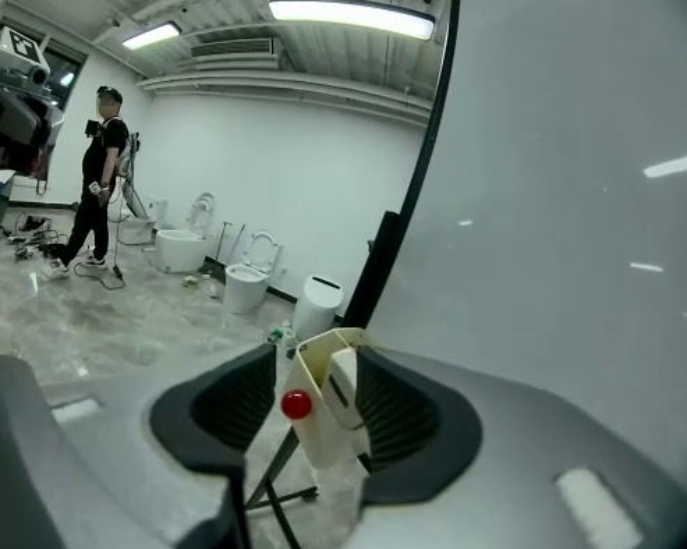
| pixel (307, 138) camera depth | 7.1 feet |
| est. distance the box at (315, 432) to pixel (191, 248) | 8.4 feet |
